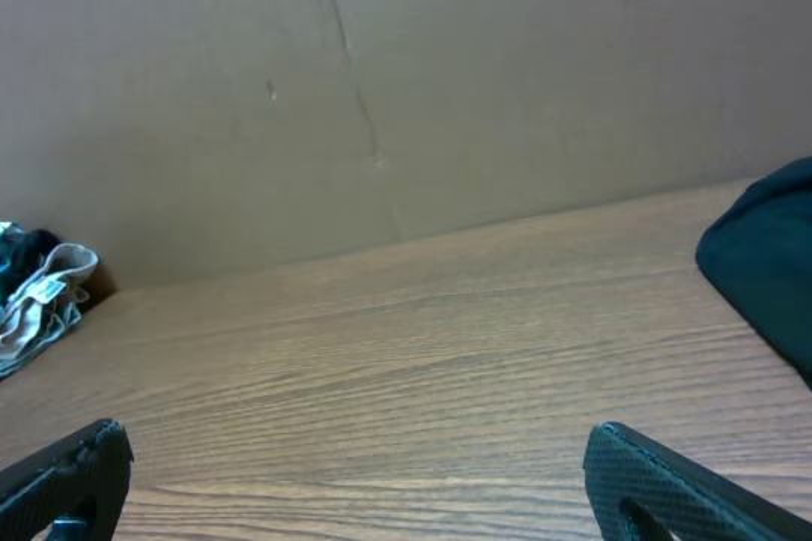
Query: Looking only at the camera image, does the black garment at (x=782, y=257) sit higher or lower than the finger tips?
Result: higher
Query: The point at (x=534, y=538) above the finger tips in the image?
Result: no
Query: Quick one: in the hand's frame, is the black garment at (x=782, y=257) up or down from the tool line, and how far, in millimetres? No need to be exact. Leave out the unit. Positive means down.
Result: 78
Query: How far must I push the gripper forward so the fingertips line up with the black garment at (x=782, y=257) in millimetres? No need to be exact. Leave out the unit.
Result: 278
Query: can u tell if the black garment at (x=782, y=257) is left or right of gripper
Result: right
